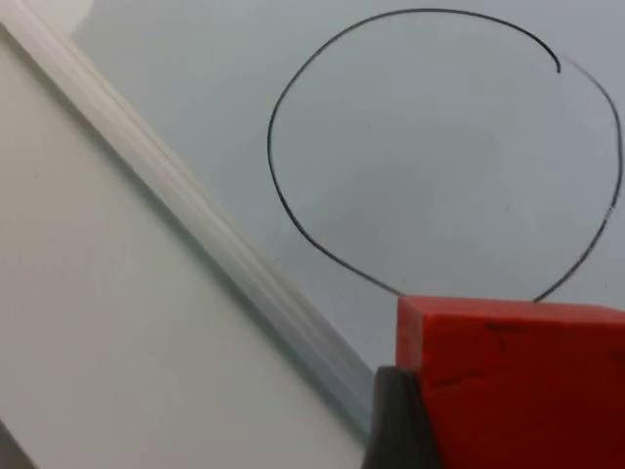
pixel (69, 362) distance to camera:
24.0 centimeters
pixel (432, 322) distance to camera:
11.0 centimeters
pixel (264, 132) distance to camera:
24.6 centimeters
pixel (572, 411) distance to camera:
10.7 centimeters
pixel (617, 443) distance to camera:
10.6 centimeters
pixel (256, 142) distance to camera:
24.6 centimeters
